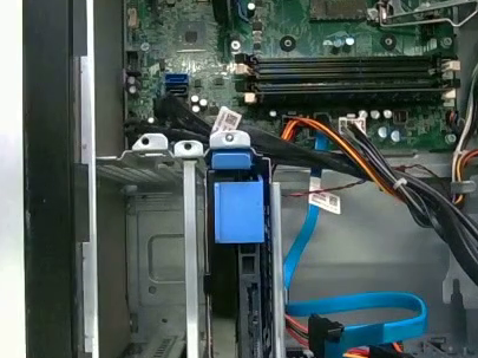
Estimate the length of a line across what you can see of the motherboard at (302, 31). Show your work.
Real size: about 24.3 cm
Edge pixels: (126, 31), (453, 31)
Size in pixels = 453 - 126 = 327 px
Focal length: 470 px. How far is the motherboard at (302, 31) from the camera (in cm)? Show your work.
Depth = focal length * real size / size in pixels = 470 * 24.3 / 327 = 34.9 cm
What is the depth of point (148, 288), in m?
0.353
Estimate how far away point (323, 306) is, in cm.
24.5
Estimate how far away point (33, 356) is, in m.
0.182
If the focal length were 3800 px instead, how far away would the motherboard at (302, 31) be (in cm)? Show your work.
Depth = focal length * real size / size in pixels = 3800 * 24.3 / 327 = 282.4 cm
